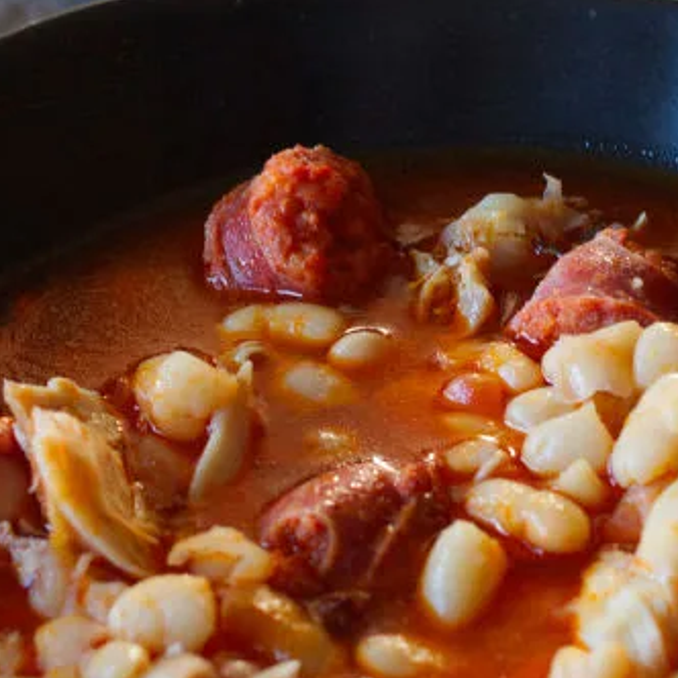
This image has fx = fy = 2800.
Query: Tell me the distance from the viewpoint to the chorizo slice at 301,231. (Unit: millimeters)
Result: Approximately 548 millimeters
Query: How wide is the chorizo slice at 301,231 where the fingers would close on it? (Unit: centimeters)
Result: Approximately 3.0 centimeters
